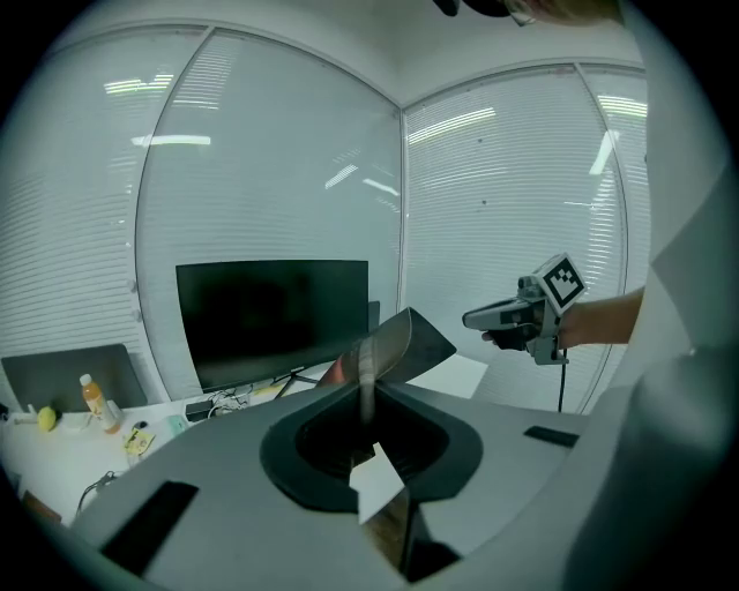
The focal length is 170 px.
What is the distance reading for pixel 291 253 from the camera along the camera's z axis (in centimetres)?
61.8

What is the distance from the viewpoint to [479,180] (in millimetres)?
683

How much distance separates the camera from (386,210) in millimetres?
940

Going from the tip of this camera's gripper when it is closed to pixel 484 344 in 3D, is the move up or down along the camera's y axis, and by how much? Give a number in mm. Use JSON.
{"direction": "down", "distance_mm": 193}

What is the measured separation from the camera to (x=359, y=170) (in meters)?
0.77

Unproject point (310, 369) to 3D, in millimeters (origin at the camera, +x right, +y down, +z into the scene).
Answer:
(-249, 311, 677)

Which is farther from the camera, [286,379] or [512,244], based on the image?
[512,244]

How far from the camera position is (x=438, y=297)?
3.106 feet

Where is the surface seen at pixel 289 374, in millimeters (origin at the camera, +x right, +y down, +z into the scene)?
(-307, 302, 600)

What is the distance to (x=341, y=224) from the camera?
0.75 meters

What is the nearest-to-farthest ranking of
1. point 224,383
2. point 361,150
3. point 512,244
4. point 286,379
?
point 224,383 → point 286,379 → point 512,244 → point 361,150

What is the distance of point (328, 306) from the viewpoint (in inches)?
22.35

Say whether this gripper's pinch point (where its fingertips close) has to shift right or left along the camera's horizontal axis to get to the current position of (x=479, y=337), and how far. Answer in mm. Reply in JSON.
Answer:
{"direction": "right", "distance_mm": 552}

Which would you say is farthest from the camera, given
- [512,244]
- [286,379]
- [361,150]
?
[361,150]

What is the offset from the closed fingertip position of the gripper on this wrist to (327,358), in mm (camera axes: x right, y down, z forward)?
(-156, 167, 475)

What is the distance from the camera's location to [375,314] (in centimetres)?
93.1

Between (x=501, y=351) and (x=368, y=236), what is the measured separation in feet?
2.91

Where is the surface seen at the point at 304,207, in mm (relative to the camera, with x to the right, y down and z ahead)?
(-257, -351, 620)

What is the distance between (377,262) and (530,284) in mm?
765

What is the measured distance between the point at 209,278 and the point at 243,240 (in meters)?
0.21

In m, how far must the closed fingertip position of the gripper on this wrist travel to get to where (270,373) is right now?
0.50

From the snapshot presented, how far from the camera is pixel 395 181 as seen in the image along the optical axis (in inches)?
37.77

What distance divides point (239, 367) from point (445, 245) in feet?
3.36

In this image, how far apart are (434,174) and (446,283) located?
635mm

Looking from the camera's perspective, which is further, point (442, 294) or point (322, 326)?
point (442, 294)

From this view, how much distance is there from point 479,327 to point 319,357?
49.2 centimetres

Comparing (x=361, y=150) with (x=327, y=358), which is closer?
(x=327, y=358)
